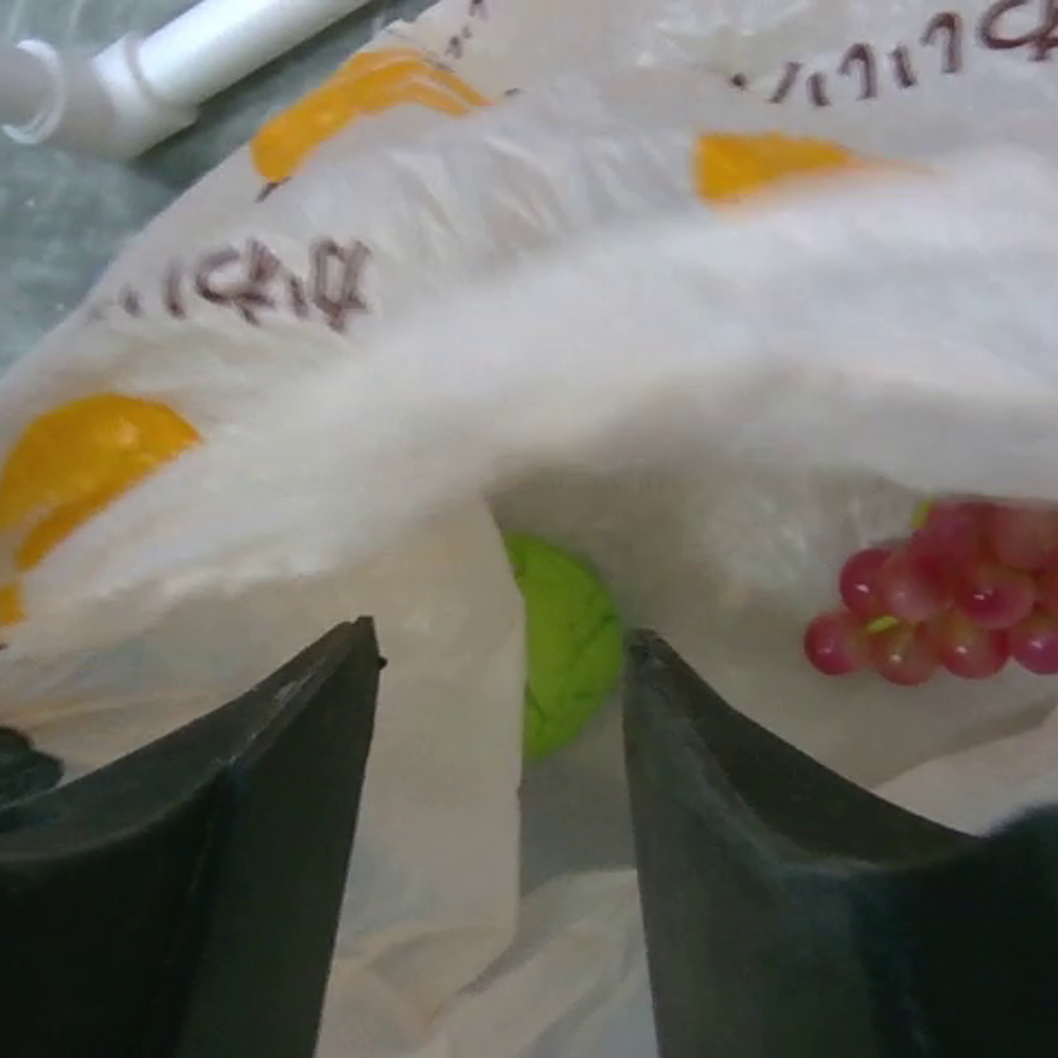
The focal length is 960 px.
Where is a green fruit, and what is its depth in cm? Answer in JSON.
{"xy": [574, 638], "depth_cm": 26.3}
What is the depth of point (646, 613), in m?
0.299
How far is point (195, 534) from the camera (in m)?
0.168
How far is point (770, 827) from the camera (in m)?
0.072
